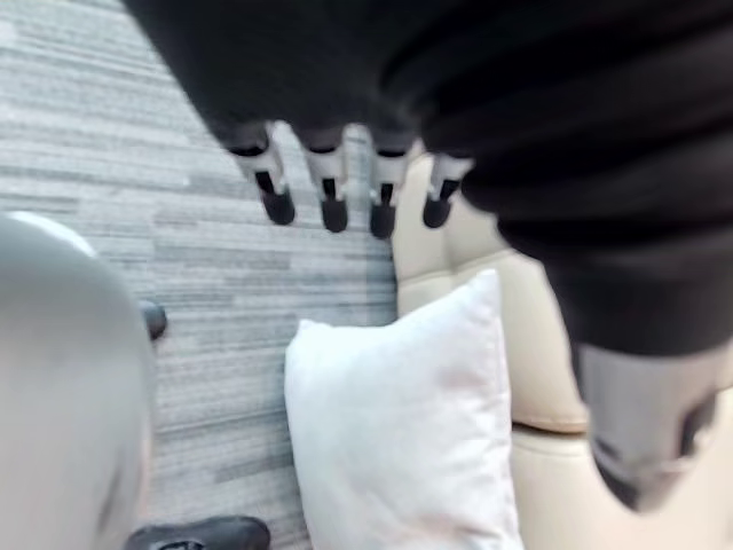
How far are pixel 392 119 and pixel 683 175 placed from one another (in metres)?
0.052

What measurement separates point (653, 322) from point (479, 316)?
0.258 m

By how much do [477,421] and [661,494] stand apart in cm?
21.9

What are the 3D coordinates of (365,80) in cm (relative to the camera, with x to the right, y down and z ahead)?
(-0.2, -3.9, 6.6)

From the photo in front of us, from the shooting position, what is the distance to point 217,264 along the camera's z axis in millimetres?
579

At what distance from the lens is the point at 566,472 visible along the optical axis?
38.2 cm

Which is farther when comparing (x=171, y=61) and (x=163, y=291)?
(x=163, y=291)

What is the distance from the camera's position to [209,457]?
1.759ft

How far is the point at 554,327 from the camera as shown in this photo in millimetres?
375

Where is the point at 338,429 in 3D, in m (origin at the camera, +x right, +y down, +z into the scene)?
(-0.046, 0.177, 0.427)

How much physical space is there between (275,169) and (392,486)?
34.5 centimetres

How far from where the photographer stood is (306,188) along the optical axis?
26.31 inches

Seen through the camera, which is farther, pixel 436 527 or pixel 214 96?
pixel 436 527

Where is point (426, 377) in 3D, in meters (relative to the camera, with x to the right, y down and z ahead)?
(0.051, 0.093, 0.350)

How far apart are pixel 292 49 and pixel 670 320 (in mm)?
104

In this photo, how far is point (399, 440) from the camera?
35.8cm

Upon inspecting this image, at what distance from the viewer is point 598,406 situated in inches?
4.51

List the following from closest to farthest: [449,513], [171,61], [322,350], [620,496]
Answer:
[171,61] → [620,496] → [449,513] → [322,350]

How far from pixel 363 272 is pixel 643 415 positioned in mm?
605

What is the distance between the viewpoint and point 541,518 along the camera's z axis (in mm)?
390

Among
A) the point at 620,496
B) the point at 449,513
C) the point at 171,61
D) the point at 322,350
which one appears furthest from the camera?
the point at 322,350

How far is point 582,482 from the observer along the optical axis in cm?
37.5

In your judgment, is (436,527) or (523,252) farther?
(436,527)
